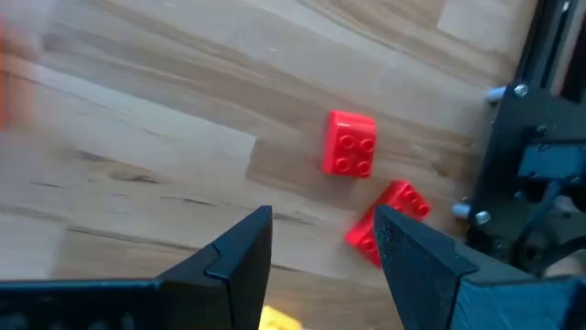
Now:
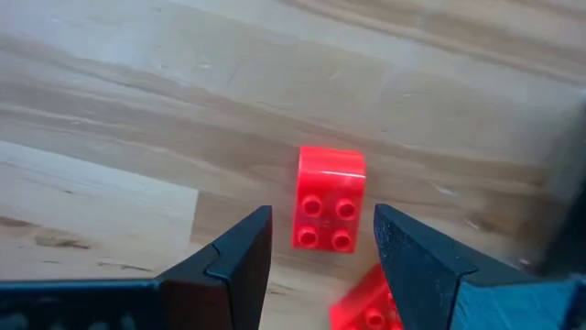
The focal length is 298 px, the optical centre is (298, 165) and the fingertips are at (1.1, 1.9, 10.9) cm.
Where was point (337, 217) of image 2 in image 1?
[361, 150]
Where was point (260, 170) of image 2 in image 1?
[303, 124]
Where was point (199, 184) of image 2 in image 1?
[257, 132]
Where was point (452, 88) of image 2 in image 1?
[421, 83]
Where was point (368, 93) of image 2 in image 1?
[373, 80]
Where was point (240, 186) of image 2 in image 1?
[288, 135]
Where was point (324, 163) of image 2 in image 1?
[352, 118]
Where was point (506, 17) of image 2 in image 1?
[448, 47]
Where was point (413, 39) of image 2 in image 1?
[398, 51]
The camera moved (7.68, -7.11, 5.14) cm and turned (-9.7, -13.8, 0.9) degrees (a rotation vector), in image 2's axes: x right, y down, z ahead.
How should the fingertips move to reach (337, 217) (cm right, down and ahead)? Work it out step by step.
Same point in image 1: (361, 150)
Lens distortion: small
Without the rotation = (361, 150) rotated by (9.7, 13.8, -0.9) degrees = (444, 93)
Parallax in y = 93 - 217 = -124 px
Pixels from centre = 93 - 165 = -72 px
Depth = (focal length × move down - pixels from centre × move ahead) / parallax = (298 × (-7.11) - (-72) × 5.14) / (-124) = (-2118.78 - (-370.08)) / (-124) = -1748.7 / (-124) = 14.1 cm
Right of the camera = (x - centre x) × depth / focal length = (337 - 298) × 14.1 / 298 = 1.8 cm
Down from the camera = (y - centre y) × depth / focal length = (217 - 165) × 14.1 / 298 = 2.5 cm
From the fingertips = (right, down, depth) - fingertips = (1.8, 2.5, 14.1) - (1.1, 1.9, 10.9) = (0.7, 0.6, 3.2) cm
Would closing now pinch that exact spot? no
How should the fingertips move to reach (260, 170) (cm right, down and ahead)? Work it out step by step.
Same point in image 1: (303, 124)
Lens distortion: small
Without the rotation = (303, 124) rotated by (9.7, 13.8, -0.9) degrees = (377, 68)
Parallax in x = 377 - 260 = 117 px
Pixels from centre = 377 - 298 = 79 px
Depth = (focal length × move right - pixels from centre × move ahead) / parallax = (298 × 7.68 - 79 × 5.14) / 117 = (2288.64 - 406.06) / 117 = 1882.58 / 117 = 16.1 cm
Right of the camera = (x - centre x) × depth / focal length = (260 - 298) × 16.1 / 298 = -2.1 cm
Down from the camera = (y - centre y) × depth / focal length = (170 - 165) × 16.1 / 298 = 0.3 cm
From the fingertips = (right, down, depth) - fingertips = (-2.1, 0.3, 16.1) - (1.1, 1.9, 10.9) = (-3.2, -1.6, 5.2) cm
Would closing now pinch that exact spot? no
